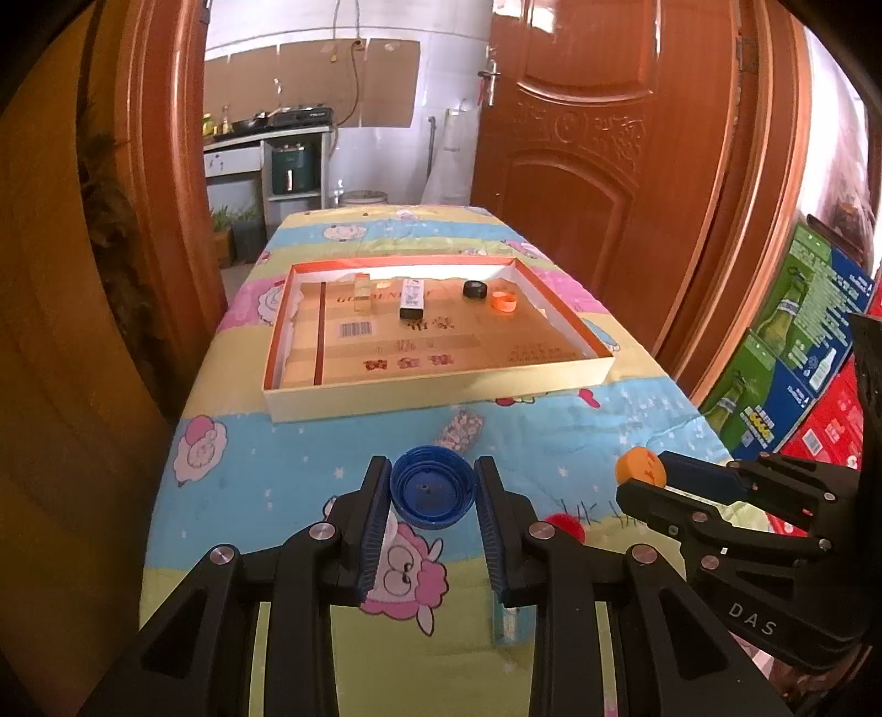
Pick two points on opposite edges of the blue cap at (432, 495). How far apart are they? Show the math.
Actual size ≈ 2.9 cm
Opposite edges: (432, 445), (432, 530)
Apparent size = 530 - 445 = 85 px
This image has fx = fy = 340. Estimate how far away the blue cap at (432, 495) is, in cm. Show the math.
Distance from the camera = focal length * actual size / apparent size = 340 * 2.9 / 85 = 11.6 cm
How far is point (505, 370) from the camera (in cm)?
25.6
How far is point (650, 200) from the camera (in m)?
0.547
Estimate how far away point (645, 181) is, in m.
0.538
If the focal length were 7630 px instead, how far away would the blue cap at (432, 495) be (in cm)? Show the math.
Distance from the camera = focal length * actual size / apparent size = 7630 * 2.9 / 85 = 260.3 cm
